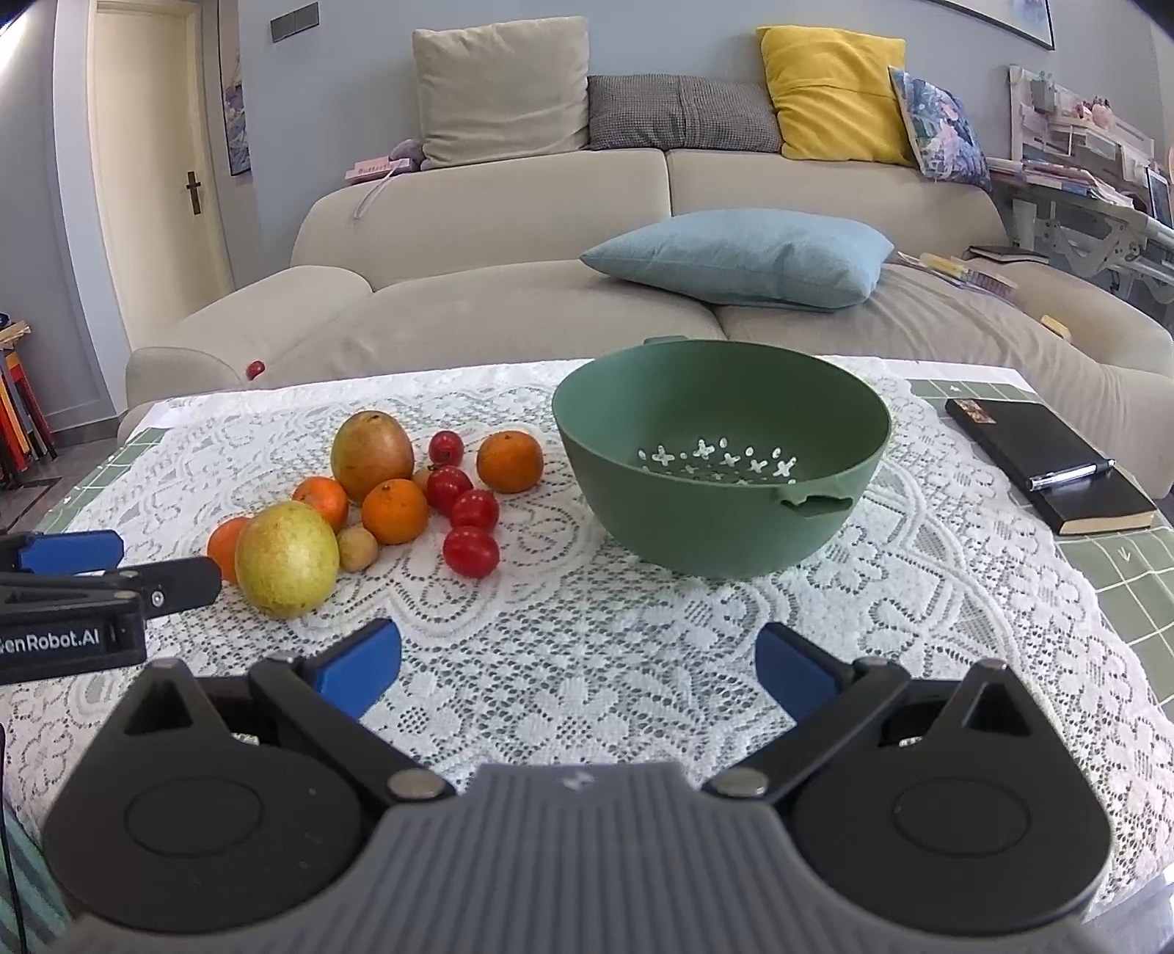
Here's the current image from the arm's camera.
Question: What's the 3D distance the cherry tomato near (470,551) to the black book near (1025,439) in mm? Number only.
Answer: 474

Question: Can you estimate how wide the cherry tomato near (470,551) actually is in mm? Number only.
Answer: 33

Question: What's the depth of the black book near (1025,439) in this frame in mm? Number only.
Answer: 373

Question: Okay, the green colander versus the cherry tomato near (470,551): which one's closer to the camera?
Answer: cherry tomato

